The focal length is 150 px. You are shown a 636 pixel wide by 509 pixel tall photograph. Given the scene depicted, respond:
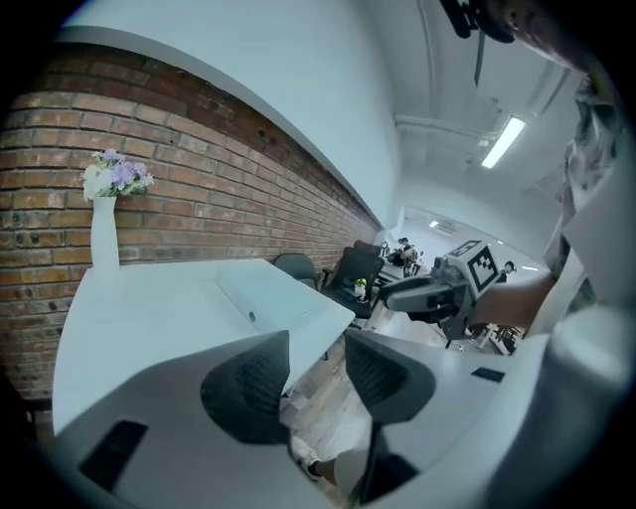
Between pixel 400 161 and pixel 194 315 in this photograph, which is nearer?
pixel 194 315

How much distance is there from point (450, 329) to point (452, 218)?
376.9 centimetres

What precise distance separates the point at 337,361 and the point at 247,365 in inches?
57.33

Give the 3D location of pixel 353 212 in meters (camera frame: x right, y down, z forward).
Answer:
(0.435, -0.542, 1.789)

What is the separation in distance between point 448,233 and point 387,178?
3.902 m

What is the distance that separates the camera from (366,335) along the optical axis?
0.089 m

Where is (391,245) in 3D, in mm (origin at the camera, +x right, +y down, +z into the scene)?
(2053, -308, 3979)

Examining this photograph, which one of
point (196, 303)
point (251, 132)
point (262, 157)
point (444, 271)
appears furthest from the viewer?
point (262, 157)

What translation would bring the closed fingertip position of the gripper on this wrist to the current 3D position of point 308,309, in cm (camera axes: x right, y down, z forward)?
(-3.4, 9.5, 28.9)

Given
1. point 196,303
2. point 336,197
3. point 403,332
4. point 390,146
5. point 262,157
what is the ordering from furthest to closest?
point 403,332 > point 390,146 > point 336,197 > point 262,157 > point 196,303

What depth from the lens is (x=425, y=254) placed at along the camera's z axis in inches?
178.29

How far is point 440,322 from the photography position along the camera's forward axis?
202 mm

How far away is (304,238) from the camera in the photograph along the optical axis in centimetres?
116.2

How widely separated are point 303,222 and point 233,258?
564mm

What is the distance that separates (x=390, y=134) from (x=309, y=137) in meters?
1.784

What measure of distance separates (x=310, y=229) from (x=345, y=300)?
75.2 centimetres

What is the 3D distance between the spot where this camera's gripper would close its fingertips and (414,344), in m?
0.064

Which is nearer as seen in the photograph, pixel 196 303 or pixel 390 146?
pixel 196 303

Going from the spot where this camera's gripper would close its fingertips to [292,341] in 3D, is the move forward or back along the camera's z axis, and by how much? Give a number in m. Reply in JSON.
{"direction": "forward", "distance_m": 0.238}

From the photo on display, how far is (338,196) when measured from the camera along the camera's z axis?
53.79 inches

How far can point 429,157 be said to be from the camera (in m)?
2.476

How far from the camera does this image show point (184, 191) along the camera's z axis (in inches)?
16.83

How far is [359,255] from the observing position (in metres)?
1.837

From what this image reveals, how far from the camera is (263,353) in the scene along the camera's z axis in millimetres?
73

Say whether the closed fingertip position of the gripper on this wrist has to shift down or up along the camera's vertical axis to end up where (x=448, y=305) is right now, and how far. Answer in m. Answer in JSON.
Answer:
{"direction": "down", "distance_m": 0.026}

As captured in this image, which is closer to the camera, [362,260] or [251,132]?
[251,132]

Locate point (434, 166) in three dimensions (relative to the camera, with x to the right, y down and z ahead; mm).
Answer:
(2720, -2092, 2674)
